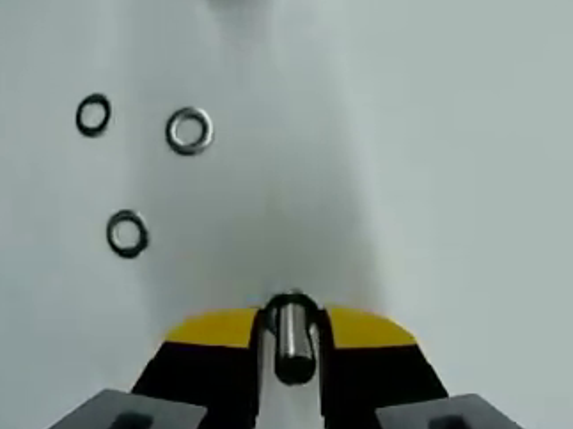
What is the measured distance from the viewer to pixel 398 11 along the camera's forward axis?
141 mm

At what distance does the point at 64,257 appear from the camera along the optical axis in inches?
5.51

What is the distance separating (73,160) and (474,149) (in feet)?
0.551

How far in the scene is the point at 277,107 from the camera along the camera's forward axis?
14.1cm

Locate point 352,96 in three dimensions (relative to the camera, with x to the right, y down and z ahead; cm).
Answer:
(2.6, -4.6, 14.1)

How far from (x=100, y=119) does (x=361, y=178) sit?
0.358 ft

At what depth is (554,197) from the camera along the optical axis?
0.459ft

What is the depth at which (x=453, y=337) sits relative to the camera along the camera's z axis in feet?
0.456

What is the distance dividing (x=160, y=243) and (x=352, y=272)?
7.3 cm

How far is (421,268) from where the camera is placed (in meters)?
0.139

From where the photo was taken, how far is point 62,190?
0.140 metres

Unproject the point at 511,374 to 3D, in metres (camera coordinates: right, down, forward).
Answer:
(0.101, 0.078, 0.139)

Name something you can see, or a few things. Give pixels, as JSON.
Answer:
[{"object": "small bolt", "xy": [293, 339]}]

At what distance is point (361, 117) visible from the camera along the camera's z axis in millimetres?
140

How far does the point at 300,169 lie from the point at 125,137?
7.2cm
